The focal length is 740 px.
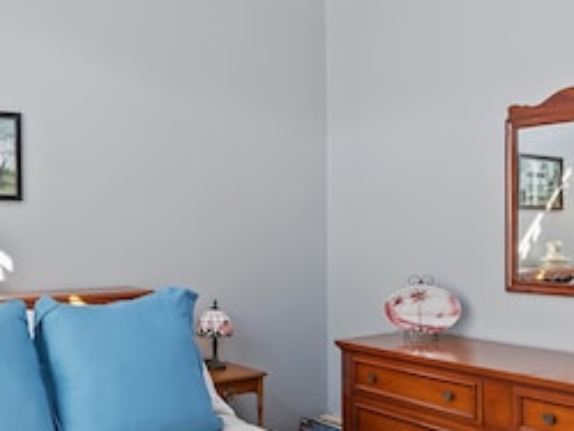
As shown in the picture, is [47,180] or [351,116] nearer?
[47,180]

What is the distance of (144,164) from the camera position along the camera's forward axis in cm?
327

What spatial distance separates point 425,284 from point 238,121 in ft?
3.81

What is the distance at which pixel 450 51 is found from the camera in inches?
137

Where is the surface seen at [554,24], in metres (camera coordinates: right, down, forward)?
(1.00, -0.73, 3.14)

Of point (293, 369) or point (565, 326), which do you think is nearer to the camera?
point (565, 326)

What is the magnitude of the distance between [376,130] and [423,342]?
111 centimetres

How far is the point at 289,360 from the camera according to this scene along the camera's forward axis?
3807mm

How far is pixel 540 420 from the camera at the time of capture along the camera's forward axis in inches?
102

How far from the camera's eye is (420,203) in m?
3.60

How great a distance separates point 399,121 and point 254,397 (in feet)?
4.89

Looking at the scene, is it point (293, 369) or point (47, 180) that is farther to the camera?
point (293, 369)

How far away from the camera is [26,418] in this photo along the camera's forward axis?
1829mm

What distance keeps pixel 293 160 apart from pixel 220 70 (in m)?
0.62

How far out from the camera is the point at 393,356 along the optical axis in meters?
3.02

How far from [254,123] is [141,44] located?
717 mm

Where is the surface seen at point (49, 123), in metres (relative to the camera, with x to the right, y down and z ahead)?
(-0.98, -0.38, 2.95)

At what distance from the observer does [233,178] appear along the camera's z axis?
3.62m

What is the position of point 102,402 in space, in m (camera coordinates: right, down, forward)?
(-0.51, 0.52, 1.98)

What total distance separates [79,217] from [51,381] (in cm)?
112

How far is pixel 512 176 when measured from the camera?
10.6 feet
